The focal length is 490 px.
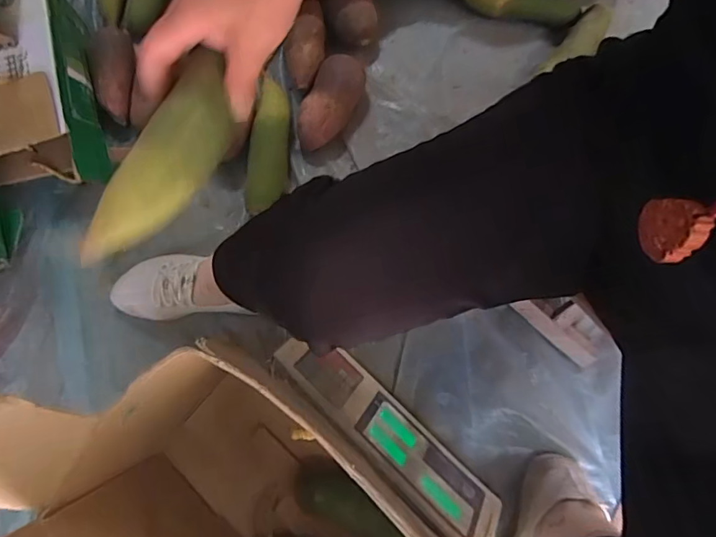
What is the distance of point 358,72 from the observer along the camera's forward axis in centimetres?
72.7

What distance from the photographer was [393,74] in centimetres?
78.6

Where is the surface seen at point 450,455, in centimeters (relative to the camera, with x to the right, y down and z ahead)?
(11.7, 23.6, 68.1)

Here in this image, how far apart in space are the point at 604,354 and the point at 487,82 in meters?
0.450

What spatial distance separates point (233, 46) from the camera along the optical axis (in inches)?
12.48

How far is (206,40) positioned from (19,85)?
0.478 m

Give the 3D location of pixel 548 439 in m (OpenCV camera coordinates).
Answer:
(0.252, 0.221, 0.708)

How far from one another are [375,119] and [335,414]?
448 millimetres

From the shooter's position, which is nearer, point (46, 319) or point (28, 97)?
point (28, 97)

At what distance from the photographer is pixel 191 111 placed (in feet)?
1.045

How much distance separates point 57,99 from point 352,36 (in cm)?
44.6

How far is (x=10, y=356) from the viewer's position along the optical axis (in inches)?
26.73

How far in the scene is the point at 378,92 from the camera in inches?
30.59

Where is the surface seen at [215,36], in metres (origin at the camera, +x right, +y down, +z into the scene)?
(-0.098, -0.160, 0.310)

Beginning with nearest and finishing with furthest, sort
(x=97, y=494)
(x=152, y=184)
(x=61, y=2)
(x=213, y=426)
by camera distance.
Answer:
(x=152, y=184) → (x=97, y=494) → (x=213, y=426) → (x=61, y=2)

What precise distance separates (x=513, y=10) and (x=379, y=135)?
311 millimetres

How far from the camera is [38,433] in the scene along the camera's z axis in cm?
30.0

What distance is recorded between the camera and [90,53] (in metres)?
0.728

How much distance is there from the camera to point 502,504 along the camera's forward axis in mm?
681

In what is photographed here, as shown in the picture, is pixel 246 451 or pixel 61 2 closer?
pixel 246 451

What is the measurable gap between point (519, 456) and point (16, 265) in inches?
30.05

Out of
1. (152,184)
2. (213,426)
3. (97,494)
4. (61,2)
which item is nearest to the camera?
(152,184)

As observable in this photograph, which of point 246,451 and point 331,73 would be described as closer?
point 246,451
